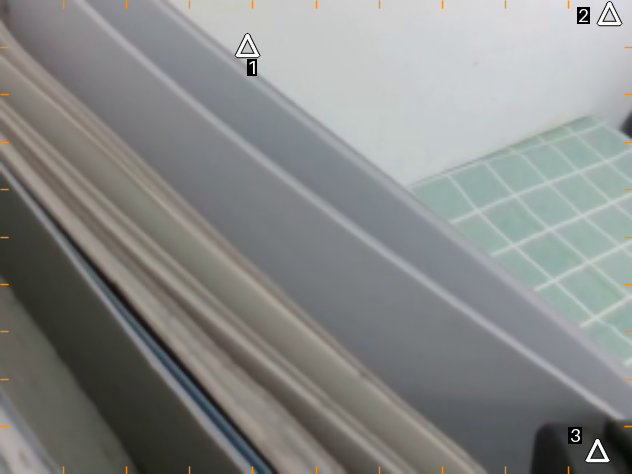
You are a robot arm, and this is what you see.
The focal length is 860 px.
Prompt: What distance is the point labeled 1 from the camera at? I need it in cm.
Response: 47.6 cm

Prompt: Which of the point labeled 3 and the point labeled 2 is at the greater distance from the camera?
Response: the point labeled 2

